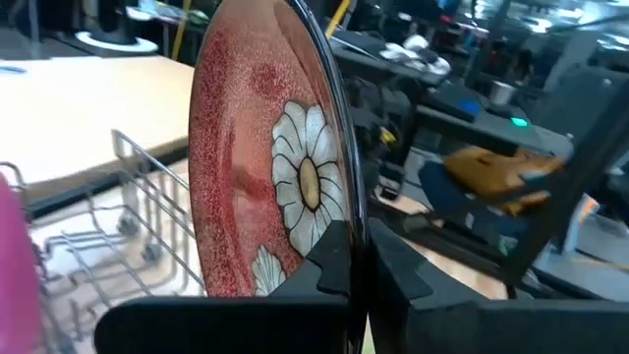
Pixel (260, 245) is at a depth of 6.6 inches.
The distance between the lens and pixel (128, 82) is 48.2 inches.
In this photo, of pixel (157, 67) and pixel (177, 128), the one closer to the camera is pixel (177, 128).
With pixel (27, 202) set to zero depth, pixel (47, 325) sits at -6.4 inches.
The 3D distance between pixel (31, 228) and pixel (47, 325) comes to 7.7 inches.
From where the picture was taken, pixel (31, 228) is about 19.3 inches away.
